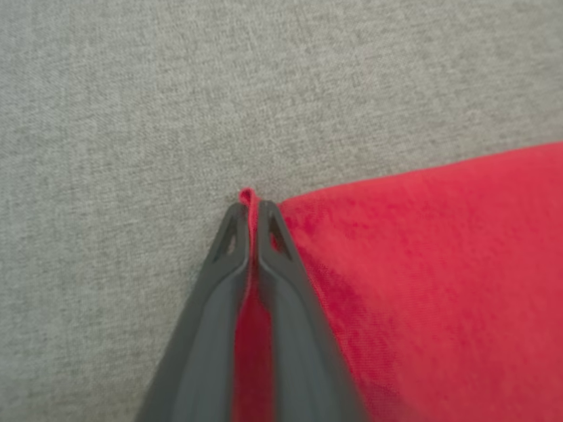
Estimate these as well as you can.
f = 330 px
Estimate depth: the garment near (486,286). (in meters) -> 0.093 m
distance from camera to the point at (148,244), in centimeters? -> 9.2 cm
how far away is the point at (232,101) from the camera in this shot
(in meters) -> 0.101 m
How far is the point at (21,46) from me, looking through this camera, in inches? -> 4.0 in
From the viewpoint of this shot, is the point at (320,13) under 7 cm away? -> no
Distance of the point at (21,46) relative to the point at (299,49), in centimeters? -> 9.9 cm
